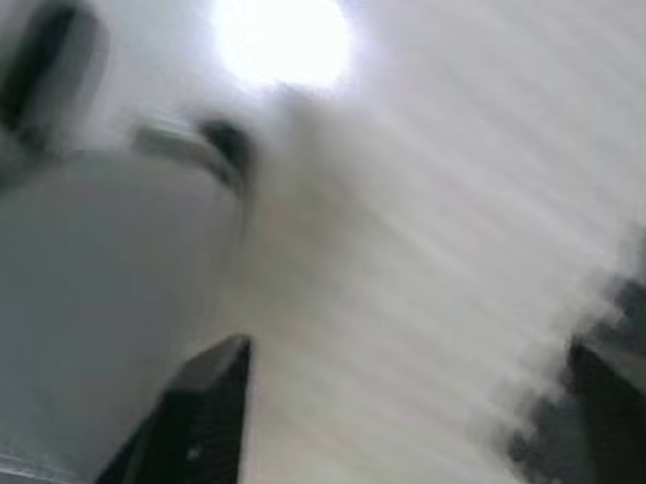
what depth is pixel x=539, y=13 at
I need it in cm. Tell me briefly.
Maybe 59.6 cm.
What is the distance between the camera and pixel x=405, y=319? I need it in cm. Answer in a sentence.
Its depth is about 66.0 cm.
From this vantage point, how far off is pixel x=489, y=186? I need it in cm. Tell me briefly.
About 62.8 cm.
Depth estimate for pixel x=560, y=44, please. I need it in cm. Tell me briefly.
Approximately 60.4 cm.
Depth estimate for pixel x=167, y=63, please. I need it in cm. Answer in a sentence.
It's 57.8 cm away.
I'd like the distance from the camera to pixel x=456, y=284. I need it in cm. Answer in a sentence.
It's about 65.2 cm away.
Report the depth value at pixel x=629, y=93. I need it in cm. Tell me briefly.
62.3 cm.
